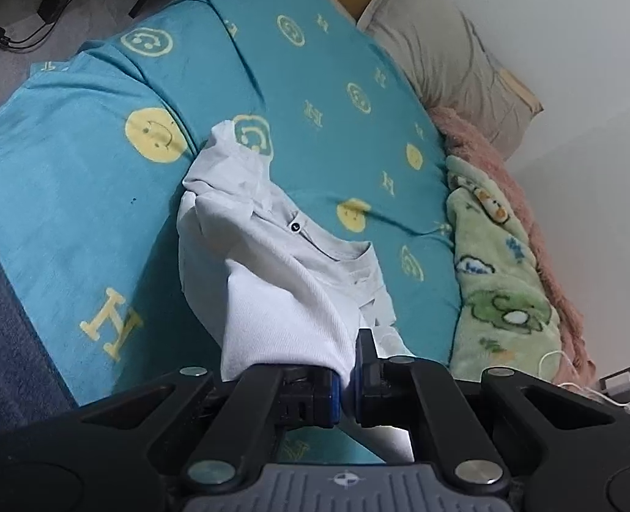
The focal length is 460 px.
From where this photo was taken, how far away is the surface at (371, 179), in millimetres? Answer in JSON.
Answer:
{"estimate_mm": 784}
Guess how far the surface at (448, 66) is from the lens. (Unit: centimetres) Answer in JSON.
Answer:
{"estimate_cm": 118}
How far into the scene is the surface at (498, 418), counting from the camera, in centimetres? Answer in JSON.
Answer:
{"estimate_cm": 8}
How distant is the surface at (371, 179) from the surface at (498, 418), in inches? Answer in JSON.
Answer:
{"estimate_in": 28}
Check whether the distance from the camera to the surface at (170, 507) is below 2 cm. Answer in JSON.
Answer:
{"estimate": false}
